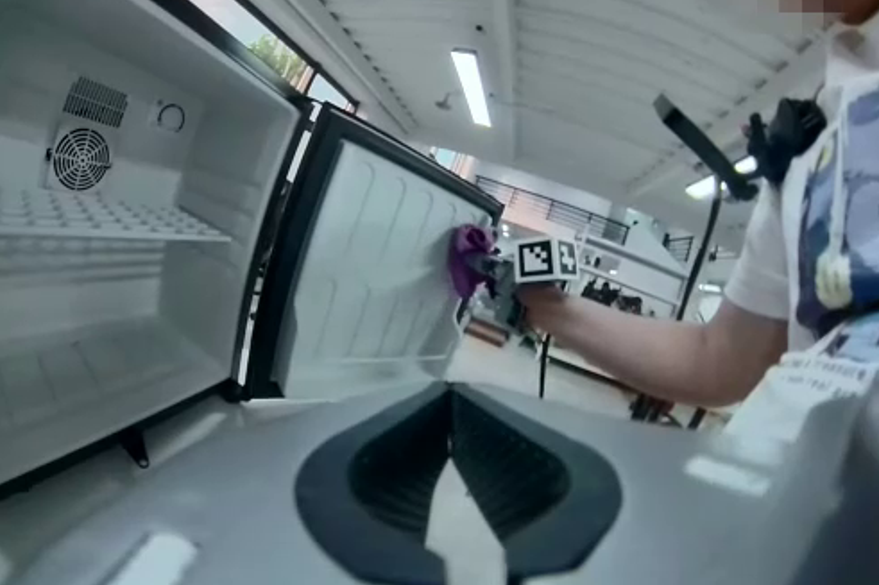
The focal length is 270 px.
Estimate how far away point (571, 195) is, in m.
4.22
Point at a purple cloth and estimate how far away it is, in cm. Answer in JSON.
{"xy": [469, 245], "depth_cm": 47.9}
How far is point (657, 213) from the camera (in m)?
3.29
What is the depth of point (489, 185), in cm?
438.4
